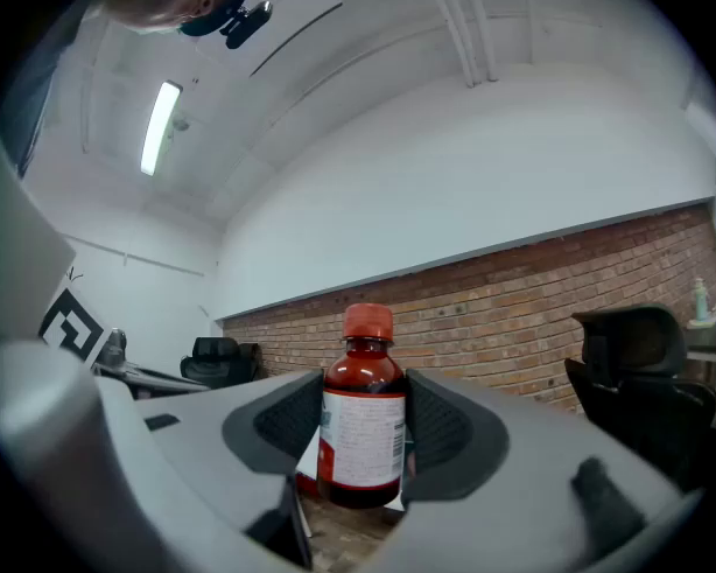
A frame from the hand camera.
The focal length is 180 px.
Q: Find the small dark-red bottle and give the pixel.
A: 363,421
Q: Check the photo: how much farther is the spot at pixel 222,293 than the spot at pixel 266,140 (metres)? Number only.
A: 0.75
